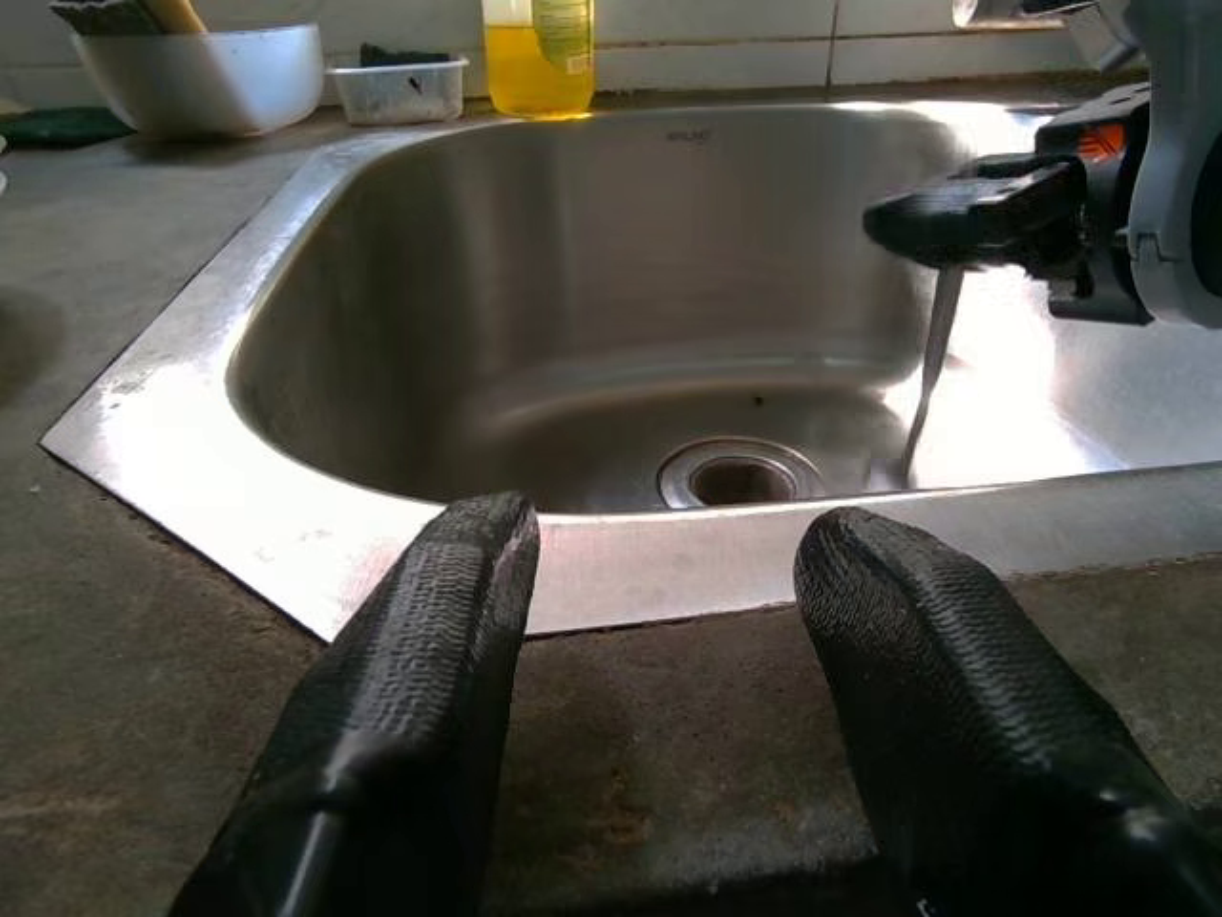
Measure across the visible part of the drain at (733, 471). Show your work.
True span ≈ 10.6 cm
Edges: (658, 476), (815, 466)
Apparent span = sqrt((815 - 658)^2 + (476 - 466)^2) = 157 px
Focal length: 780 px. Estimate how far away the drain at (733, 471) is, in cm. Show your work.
Distance = focal length * true span / apparent span = 780 * 10.6 / 157 = 52.7 cm
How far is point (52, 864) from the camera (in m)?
0.082
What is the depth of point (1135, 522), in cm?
12.3
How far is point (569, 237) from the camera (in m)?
0.531
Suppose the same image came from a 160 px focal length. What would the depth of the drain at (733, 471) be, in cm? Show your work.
Distance = focal length * true span / apparent span = 160 * 10.6 / 157 = 10.8 cm
